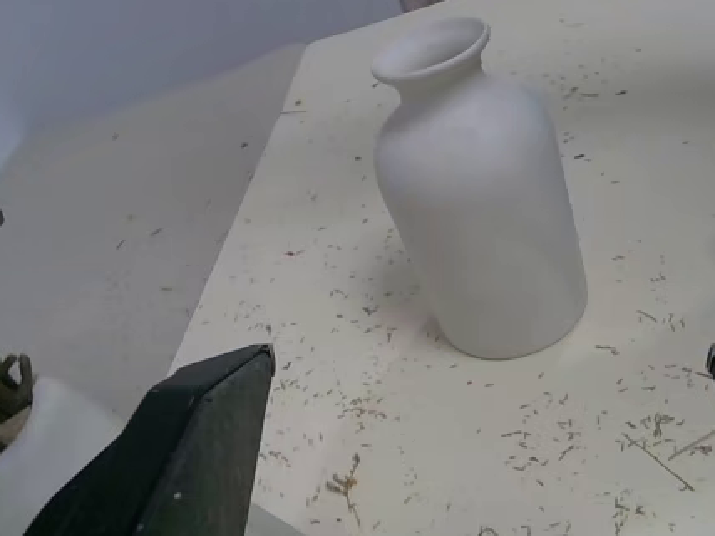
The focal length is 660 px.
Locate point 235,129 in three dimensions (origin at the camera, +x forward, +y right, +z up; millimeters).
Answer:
(647, -113, 128)

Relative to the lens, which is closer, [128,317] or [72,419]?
[72,419]

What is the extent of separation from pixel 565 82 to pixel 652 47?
0.224 feet

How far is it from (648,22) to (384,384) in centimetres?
38.1

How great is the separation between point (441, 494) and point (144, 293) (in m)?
0.289

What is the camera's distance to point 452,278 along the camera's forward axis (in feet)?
0.886

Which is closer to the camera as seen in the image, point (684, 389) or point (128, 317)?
point (684, 389)

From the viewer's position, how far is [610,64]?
474mm

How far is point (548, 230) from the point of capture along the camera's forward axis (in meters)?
0.261

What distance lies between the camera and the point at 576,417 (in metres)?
0.256

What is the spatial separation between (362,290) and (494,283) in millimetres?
124

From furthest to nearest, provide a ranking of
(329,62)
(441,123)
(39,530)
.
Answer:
1. (329,62)
2. (441,123)
3. (39,530)

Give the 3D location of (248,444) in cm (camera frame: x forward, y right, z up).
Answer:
(9.5, -1.5, -2.5)

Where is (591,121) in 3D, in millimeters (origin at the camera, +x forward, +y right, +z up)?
(424, 153, 95)

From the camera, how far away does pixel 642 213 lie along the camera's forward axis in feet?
1.102

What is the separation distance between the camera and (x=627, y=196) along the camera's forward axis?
35.2 centimetres

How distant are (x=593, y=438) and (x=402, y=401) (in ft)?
0.295

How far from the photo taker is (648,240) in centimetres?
31.9

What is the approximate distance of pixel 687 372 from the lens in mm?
252

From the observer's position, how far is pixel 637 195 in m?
0.350

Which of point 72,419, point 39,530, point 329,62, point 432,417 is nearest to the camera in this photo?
point 39,530

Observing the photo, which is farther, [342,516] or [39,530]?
[342,516]

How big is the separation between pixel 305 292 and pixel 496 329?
147 millimetres
